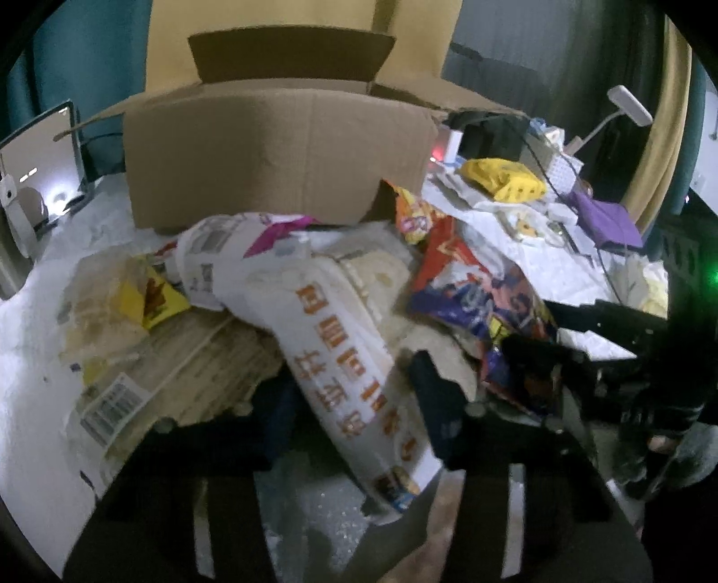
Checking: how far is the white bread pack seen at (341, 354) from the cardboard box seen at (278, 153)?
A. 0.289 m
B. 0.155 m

B. 0.155 m

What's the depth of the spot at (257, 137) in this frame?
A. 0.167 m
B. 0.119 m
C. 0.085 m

A. 0.167 m

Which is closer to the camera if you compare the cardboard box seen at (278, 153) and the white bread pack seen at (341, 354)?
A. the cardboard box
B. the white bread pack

B. the white bread pack

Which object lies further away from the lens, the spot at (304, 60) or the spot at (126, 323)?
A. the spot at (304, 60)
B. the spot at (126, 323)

A. the spot at (304, 60)

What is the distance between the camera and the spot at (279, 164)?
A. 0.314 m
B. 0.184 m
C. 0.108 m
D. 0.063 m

B. 0.184 m

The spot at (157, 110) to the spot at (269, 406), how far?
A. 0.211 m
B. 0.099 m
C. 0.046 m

A. 0.211 m

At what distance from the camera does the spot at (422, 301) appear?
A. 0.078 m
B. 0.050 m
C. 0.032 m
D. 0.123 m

D. 0.123 m

